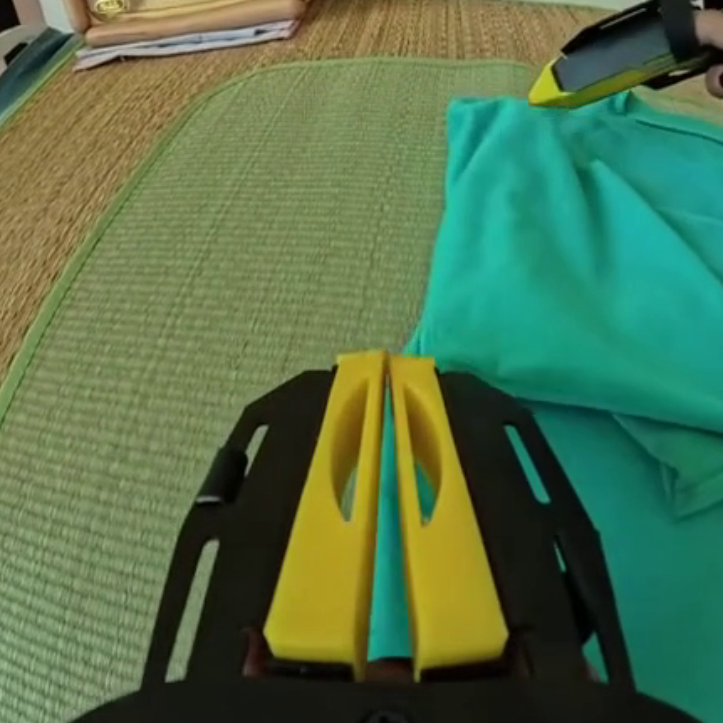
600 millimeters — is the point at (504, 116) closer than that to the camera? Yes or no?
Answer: Yes.
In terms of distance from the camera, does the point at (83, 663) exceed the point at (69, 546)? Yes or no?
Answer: No.
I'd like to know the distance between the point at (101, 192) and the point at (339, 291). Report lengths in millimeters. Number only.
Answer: 260
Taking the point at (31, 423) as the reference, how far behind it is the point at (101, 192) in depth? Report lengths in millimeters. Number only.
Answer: 121
